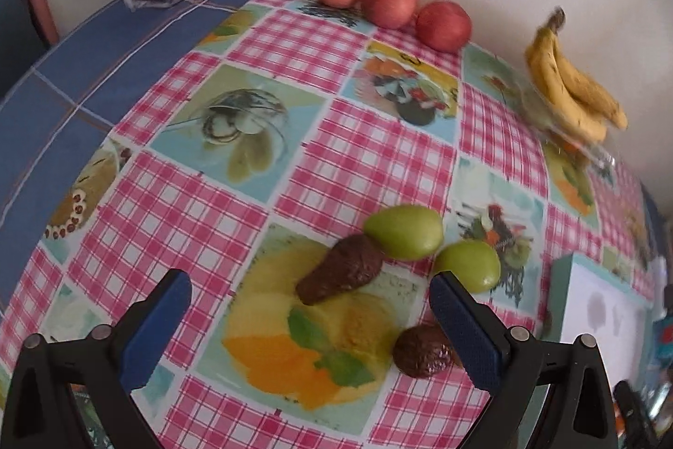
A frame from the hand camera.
Prompt: Nearer to camera: the dark avocado seen at 340,269, or the checked tablecloth seen at 312,55?
1. the checked tablecloth
2. the dark avocado
Response: 2

Prompt: What width must the gripper clear to close on the dark avocado seen at 340,269?
1. 2.7 centimeters
2. 1.3 centimeters
Response: 1

Prompt: Let me check the distance from the dark avocado seen at 340,269 to the checked tablecloth seen at 312,55.
1. 21.3 centimeters
2. 12.1 centimeters
Response: 1

Prompt: How much does the dark avocado seen at 340,269 measure along its longest side?
1. 2.1 centimeters
2. 3.3 centimeters
3. 1.3 centimeters
4. 5.5 centimeters
Response: 4

